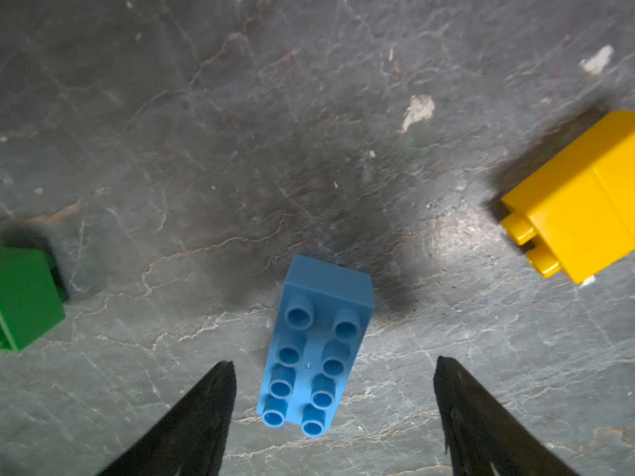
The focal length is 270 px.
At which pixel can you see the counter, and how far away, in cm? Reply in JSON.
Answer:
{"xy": [326, 123], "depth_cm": 8.6}

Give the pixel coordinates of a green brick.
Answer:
[0, 296]

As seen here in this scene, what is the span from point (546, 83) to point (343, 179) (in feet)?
0.22

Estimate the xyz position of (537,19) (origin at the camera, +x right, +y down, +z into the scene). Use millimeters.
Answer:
(61, -57, 68)

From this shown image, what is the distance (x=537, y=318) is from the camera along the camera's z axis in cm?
10.4

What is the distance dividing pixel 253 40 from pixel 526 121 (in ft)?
0.29

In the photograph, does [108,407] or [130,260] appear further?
[108,407]

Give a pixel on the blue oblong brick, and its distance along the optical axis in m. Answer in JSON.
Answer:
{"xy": [315, 346], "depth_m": 0.097}

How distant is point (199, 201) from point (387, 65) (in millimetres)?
78

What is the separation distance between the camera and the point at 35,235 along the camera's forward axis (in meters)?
0.12

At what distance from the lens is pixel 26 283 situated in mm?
110

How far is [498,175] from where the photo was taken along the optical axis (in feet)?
0.28

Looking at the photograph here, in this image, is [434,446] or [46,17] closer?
[46,17]

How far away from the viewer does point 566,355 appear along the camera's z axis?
0.358ft

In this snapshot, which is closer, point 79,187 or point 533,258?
point 533,258

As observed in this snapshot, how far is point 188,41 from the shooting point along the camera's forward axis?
0.268 feet

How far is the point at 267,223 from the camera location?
0.10 m

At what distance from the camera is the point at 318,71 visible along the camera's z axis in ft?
0.26

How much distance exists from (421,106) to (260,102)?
0.168 feet

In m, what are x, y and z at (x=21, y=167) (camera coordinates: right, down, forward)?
(-0.109, -0.024, 0.105)
